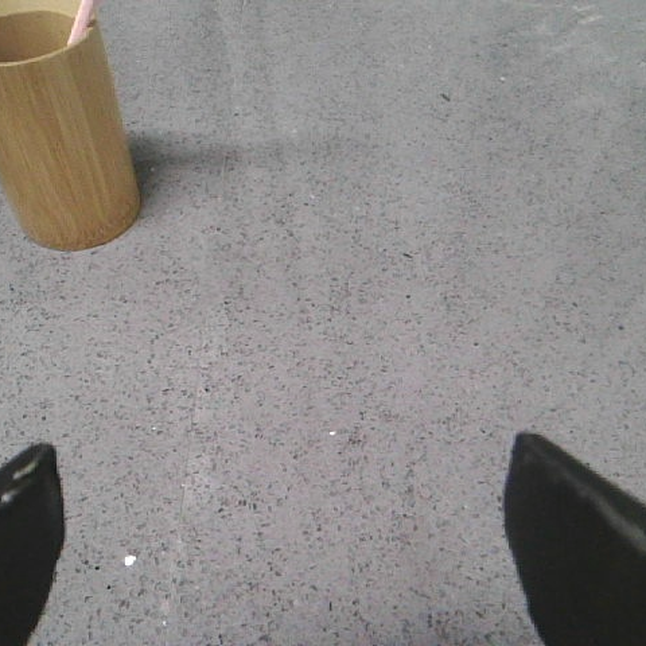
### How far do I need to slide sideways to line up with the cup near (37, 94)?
left 12.6 cm

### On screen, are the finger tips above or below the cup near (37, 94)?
below

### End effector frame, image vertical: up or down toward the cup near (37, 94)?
up

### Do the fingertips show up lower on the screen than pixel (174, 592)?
no

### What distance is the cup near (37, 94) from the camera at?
33.0 cm

